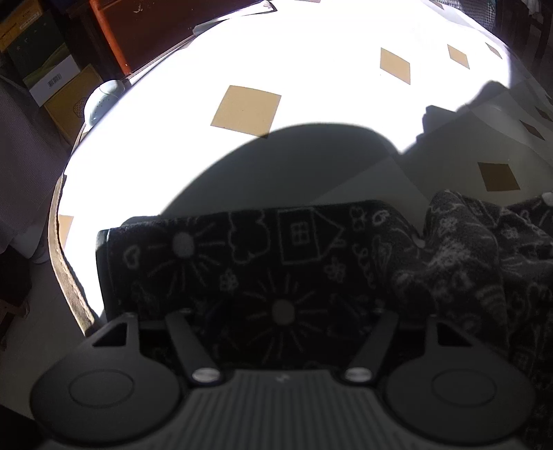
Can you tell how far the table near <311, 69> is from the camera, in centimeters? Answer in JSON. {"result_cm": 18.4}
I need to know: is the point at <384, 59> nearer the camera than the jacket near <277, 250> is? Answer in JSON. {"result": false}
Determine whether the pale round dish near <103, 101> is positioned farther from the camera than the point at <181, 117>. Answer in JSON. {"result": true}
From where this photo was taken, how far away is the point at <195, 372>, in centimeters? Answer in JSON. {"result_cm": 6.1}
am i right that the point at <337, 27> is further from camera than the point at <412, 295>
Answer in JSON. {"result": true}
